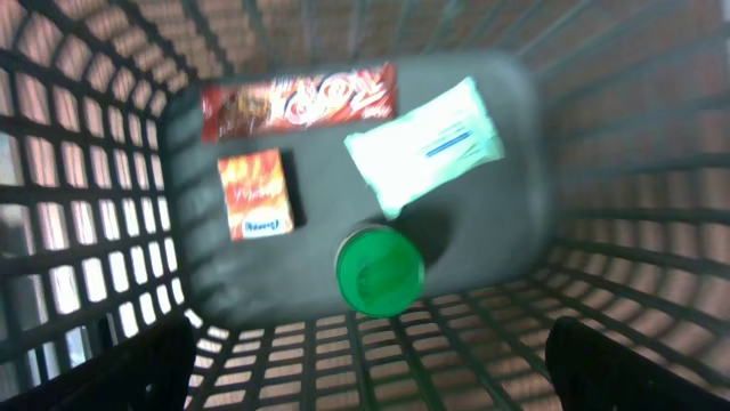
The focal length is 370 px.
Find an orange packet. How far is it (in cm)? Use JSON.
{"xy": [252, 171], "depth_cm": 31.6}
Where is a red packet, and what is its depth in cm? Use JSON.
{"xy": [290, 103], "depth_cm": 32.9}
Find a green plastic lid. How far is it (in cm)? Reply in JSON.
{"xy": [379, 266], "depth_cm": 27.6}
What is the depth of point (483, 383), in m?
0.225
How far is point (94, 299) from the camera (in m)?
0.220
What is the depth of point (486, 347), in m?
0.261
